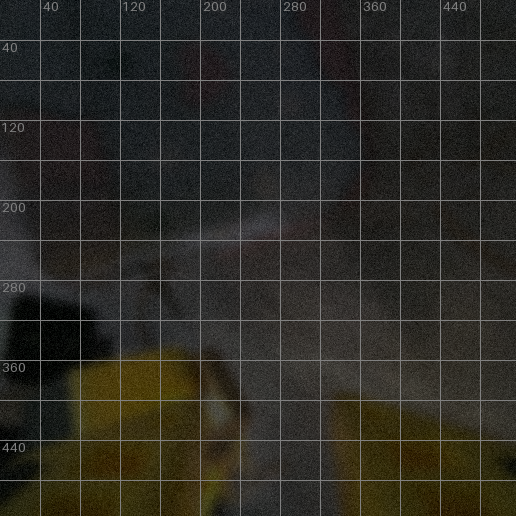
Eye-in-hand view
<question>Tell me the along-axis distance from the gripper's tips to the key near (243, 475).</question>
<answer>0.9 cm</answer>
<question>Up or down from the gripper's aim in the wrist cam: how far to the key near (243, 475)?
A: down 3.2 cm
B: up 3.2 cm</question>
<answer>A</answer>
